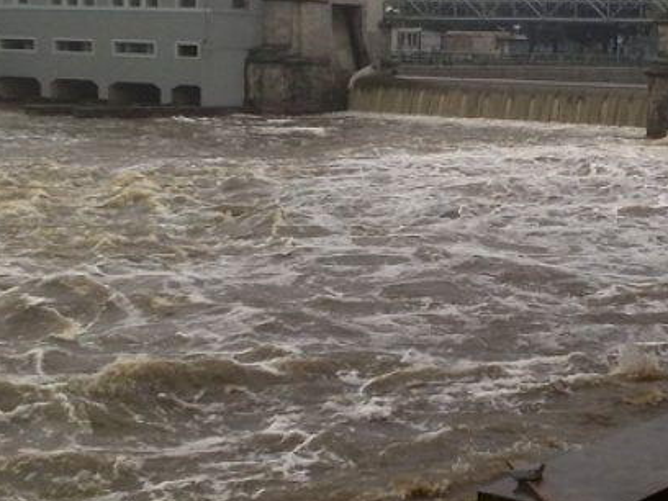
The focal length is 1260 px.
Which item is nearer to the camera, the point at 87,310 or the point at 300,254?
the point at 87,310

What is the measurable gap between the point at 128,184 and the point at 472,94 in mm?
19799

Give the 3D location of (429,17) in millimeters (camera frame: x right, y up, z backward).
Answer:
(3890, 9525, -51327)

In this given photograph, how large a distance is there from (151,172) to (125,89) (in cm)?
2267

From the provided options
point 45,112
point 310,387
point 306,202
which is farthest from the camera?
point 45,112

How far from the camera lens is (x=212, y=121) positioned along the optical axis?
44810 mm

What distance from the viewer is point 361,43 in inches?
1997

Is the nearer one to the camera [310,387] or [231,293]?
[310,387]

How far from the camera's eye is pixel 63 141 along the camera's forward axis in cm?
3779

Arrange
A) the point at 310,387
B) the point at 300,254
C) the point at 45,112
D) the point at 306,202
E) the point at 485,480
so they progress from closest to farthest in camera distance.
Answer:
the point at 485,480, the point at 310,387, the point at 300,254, the point at 306,202, the point at 45,112

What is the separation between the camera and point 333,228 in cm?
2106

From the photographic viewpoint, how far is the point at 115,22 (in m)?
50.7

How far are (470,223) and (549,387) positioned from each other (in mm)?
10570

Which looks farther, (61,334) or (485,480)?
(61,334)

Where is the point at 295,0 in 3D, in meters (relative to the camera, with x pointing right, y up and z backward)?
(-1.43, 9.38, -47.77)

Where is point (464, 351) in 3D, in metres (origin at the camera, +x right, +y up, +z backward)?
(1.29, -1.00, -12.55)

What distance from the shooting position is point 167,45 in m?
49.1

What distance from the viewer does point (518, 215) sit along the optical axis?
22.3 metres

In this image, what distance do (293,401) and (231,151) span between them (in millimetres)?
24604

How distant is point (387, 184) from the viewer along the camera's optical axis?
27.1m

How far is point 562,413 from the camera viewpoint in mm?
10210

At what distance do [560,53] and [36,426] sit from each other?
52.4 m

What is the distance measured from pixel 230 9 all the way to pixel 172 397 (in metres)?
38.6
